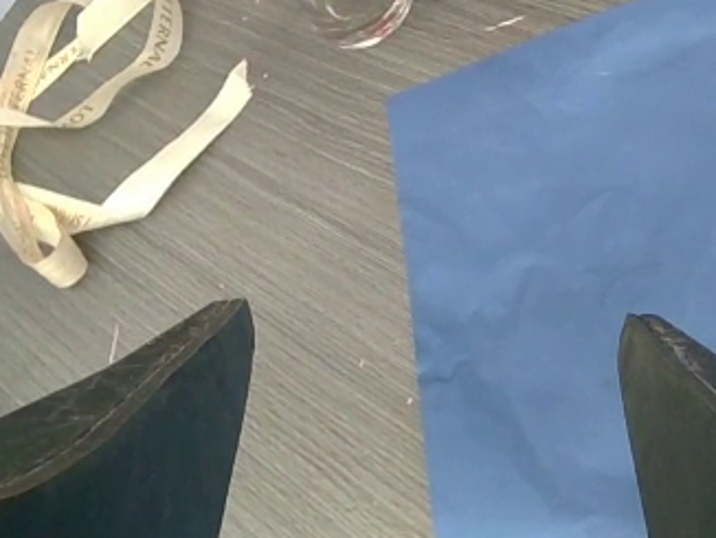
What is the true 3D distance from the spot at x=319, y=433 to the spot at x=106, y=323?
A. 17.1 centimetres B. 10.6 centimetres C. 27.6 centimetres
A
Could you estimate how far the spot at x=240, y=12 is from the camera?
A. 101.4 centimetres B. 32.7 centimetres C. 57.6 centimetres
C
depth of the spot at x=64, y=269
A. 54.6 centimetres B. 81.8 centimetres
A
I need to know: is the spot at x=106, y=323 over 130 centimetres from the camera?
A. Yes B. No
B
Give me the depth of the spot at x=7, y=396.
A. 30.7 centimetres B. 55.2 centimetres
B
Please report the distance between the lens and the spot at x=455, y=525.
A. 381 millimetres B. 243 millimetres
A
